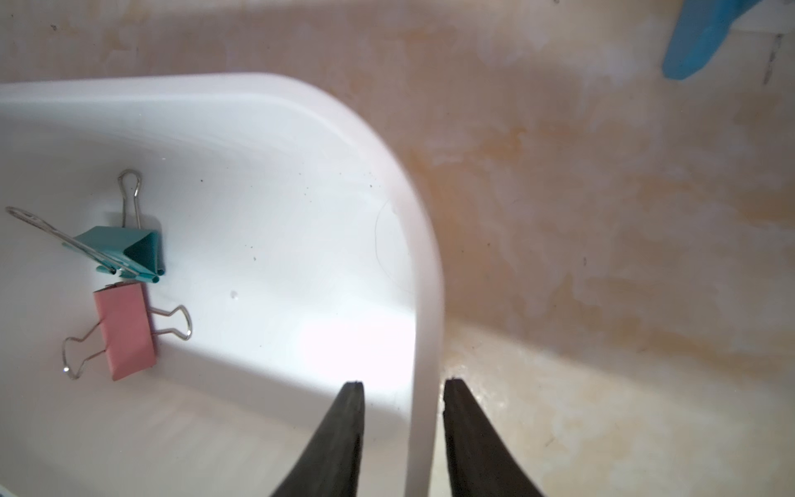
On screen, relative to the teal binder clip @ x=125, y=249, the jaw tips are lower.
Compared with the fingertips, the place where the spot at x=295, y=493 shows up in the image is lower.
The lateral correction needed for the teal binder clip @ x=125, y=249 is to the left.
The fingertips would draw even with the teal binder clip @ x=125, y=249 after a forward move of 8 cm.
